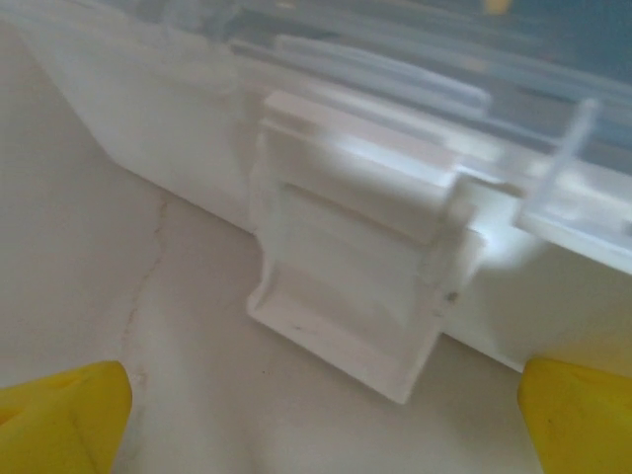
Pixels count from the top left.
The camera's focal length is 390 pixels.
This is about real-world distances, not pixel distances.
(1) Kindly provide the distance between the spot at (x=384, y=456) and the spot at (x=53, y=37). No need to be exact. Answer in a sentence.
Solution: That's roughly 5 in.
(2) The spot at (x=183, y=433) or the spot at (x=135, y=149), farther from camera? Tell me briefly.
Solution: Probably the spot at (x=135, y=149).
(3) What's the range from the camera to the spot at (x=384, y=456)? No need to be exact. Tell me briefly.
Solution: Approximately 4 in.
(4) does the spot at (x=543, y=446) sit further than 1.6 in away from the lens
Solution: yes
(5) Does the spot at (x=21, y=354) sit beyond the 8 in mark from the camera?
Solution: no
